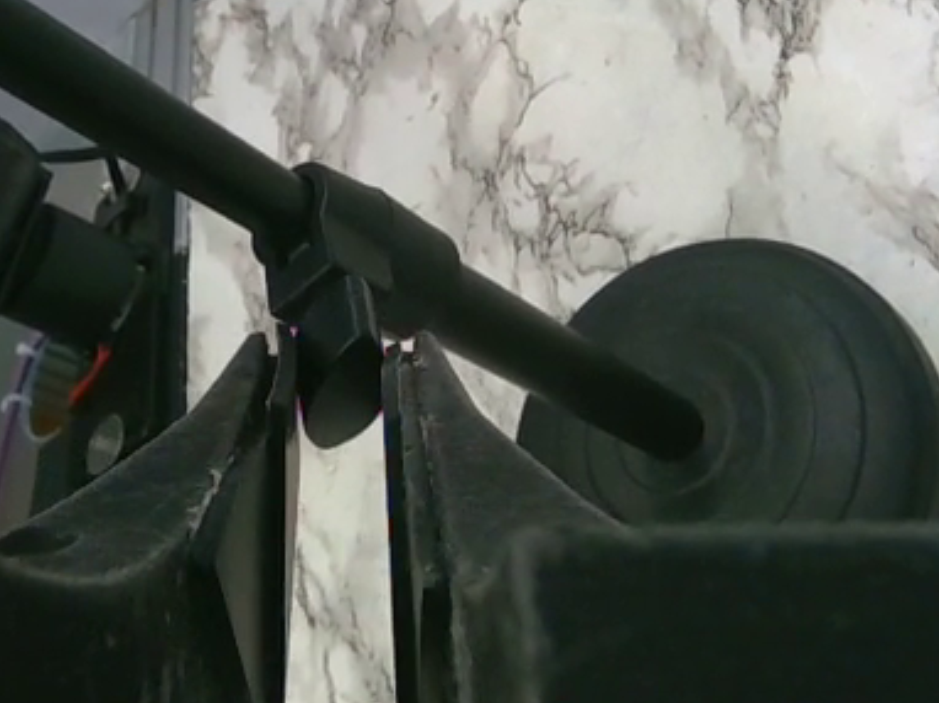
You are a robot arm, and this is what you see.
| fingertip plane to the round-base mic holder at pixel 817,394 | 3.0 cm |
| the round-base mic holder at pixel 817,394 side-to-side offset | 10.2 cm right |
